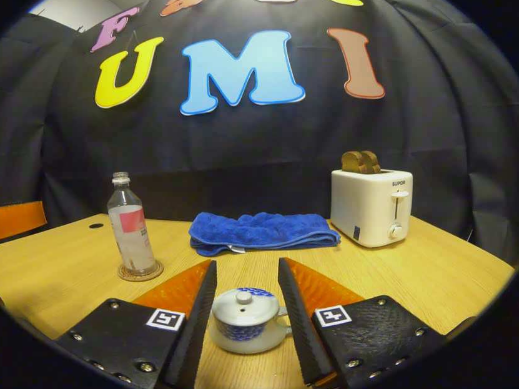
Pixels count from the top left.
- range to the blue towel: 42.6 centimeters
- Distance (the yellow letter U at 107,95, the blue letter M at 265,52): 59.8 centimeters
